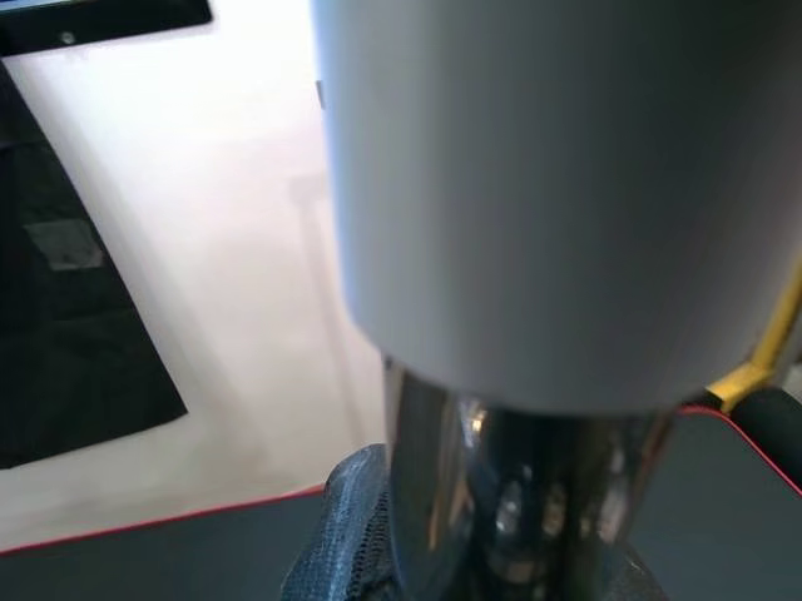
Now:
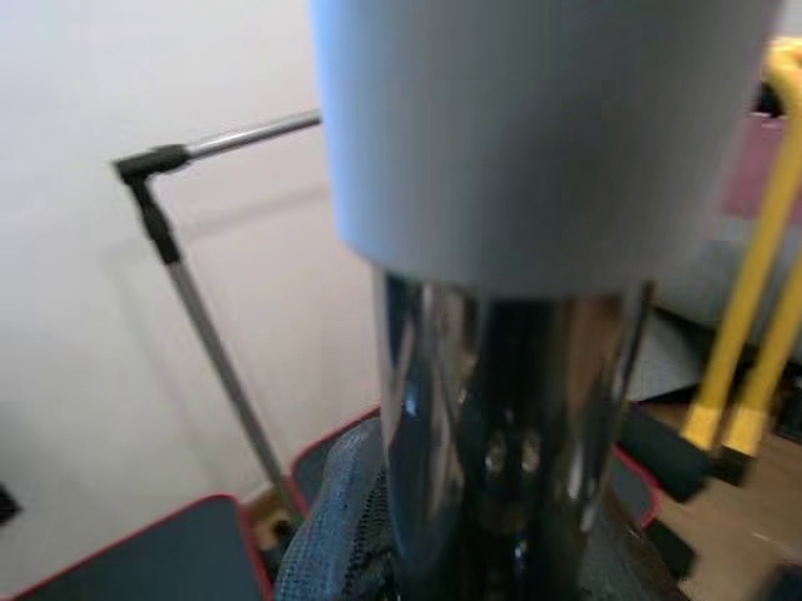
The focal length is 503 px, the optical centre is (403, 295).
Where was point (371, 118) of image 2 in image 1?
moved
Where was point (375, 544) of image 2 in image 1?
on the gripper
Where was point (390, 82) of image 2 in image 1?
moved
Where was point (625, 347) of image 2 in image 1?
on the gripper
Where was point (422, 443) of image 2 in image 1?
on the gripper
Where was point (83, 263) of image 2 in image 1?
[238, 162]
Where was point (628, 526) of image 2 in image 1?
on the gripper
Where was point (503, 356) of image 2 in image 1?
on the gripper
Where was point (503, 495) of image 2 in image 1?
on the gripper
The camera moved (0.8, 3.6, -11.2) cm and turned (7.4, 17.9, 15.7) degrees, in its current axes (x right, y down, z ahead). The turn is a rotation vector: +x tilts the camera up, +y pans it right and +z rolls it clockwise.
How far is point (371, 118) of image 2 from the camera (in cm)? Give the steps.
Same point in image 1: it moved, so can't triangulate
Depth by eye ≈ 5.0 cm
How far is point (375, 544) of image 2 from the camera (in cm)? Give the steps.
Same point in image 1: it moves with the camera, so can't triangulate
Depth by eye ≈ 6.6 cm
